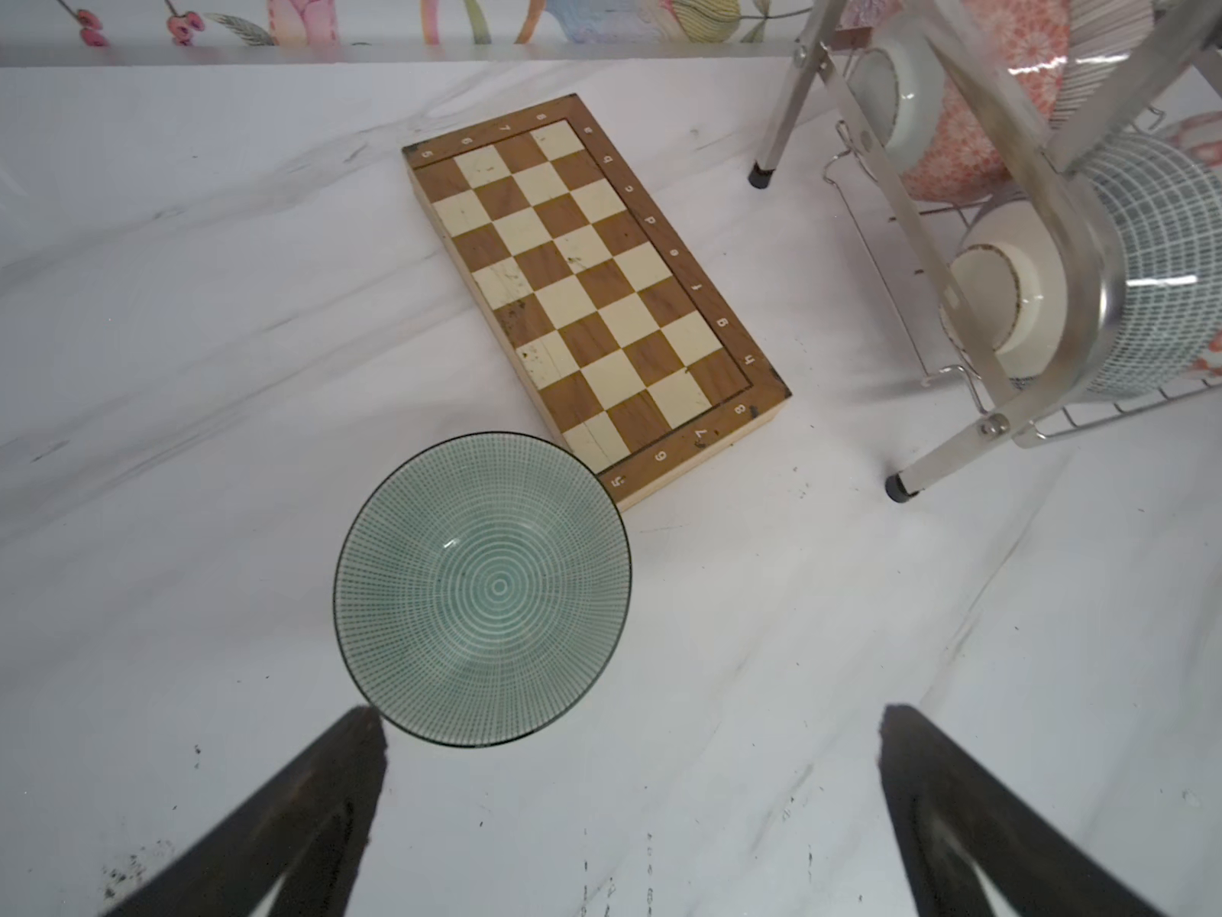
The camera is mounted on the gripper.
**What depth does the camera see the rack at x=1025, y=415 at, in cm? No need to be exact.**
21 cm

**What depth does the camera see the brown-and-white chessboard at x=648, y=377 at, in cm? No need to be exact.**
27 cm

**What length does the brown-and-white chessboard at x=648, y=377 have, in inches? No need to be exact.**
9 in

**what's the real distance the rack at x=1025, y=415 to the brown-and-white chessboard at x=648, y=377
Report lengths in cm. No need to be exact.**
17 cm

